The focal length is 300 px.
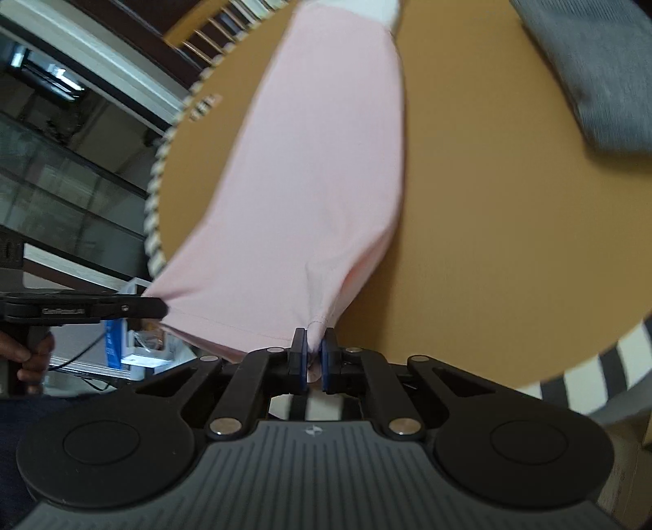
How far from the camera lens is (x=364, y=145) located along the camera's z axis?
9.42 inches

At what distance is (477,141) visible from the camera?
0.717 feet

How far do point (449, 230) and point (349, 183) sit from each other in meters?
0.08

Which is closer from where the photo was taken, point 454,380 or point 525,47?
point 454,380

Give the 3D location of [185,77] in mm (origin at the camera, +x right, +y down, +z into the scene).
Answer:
(-999, -1452, 1867)

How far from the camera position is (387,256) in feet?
0.76

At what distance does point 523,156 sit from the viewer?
0.19 meters

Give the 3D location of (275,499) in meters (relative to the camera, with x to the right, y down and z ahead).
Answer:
(-0.006, 0.038, 0.038)

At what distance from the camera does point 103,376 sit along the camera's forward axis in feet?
4.50

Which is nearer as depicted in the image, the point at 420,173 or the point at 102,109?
the point at 420,173

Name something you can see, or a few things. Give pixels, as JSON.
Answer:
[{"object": "pink garment", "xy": [309, 162]}]

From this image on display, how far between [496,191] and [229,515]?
24.6 cm

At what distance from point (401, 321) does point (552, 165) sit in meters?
0.18

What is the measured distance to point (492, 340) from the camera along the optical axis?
0.17m

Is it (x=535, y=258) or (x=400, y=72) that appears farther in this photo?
(x=400, y=72)

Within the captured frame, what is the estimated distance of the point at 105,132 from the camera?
7.577 ft

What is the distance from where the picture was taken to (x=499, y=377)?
163mm
